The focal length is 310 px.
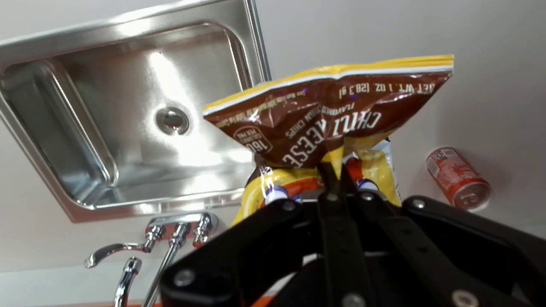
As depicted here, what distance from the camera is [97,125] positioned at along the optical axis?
0.644m

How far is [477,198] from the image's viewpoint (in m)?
0.461

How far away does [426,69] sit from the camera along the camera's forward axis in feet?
0.445

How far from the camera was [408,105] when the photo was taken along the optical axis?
13.8 centimetres

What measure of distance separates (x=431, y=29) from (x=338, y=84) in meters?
0.370

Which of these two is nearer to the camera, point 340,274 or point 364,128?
point 340,274

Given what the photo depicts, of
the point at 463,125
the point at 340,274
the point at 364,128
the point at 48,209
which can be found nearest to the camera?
the point at 340,274

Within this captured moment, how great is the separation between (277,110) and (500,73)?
0.457m

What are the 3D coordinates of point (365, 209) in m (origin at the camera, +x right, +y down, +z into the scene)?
(0.035, 0.021, 0.120)

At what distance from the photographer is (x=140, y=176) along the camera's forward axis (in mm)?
677

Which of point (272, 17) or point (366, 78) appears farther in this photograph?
point (272, 17)

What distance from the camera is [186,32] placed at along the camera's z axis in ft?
1.709

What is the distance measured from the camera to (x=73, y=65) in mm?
580

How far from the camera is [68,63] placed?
0.579m

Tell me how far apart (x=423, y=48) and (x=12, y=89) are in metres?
0.661

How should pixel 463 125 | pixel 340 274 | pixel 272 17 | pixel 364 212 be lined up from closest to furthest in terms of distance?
pixel 340 274
pixel 364 212
pixel 272 17
pixel 463 125

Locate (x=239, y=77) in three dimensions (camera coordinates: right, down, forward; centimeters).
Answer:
(-6.0, -13.3, 53.7)

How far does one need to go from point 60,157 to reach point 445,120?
699 mm

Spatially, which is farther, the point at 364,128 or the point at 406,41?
the point at 406,41

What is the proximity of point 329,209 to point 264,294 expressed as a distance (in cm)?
3.9

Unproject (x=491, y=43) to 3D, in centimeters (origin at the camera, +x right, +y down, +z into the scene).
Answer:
(29.7, -15.2, 43.0)

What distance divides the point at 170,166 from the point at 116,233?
7.46 inches

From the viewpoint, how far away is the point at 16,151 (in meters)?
0.583
